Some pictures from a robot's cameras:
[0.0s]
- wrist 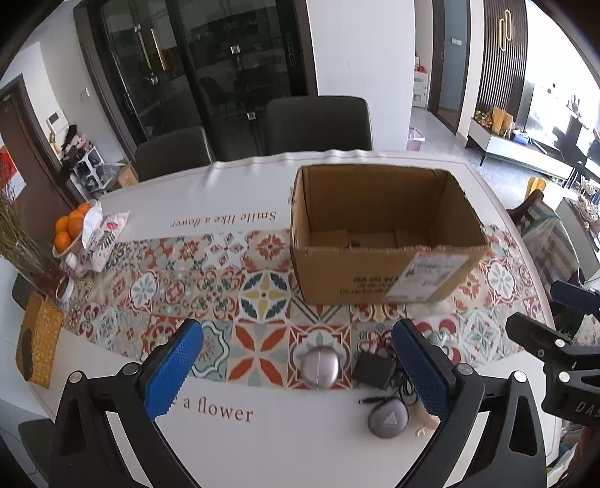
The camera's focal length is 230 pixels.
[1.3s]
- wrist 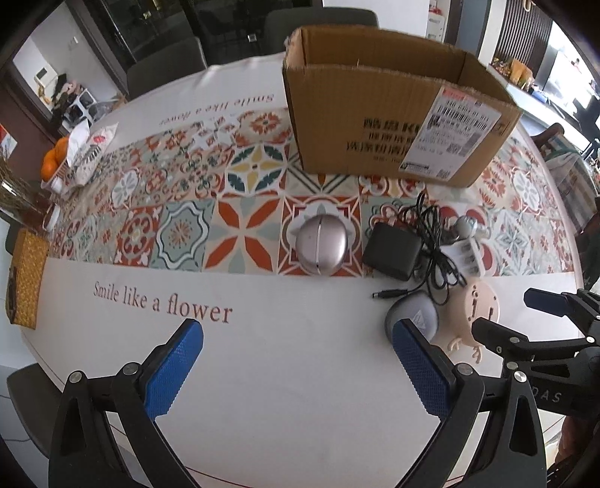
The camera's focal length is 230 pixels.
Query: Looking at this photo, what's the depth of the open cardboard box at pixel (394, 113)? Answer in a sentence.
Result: Seen from the camera, the open cardboard box at pixel (394, 113) lies at a depth of 16.1 centimeters.
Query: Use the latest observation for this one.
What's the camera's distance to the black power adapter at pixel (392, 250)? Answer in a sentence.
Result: The distance between the lens and the black power adapter at pixel (392, 250) is 20.4 centimeters.
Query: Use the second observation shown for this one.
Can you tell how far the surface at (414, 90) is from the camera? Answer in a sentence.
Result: The camera sees the surface at (414, 90) at a depth of 13.2 centimeters.
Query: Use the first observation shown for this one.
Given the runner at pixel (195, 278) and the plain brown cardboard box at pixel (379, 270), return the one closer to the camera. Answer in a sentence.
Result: From the camera's viewpoint, the closer of the runner at pixel (195, 278) and the plain brown cardboard box at pixel (379, 270) is the plain brown cardboard box.
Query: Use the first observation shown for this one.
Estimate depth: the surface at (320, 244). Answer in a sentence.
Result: As far as I can tell, the surface at (320, 244) is 39.8 centimeters from the camera.
